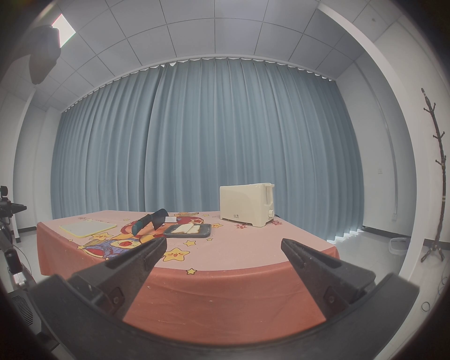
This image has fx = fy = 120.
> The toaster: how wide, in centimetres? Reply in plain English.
I'd say 14.7 centimeters.
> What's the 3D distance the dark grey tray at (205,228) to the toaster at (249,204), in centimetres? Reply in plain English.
My estimate is 18.1 centimeters.
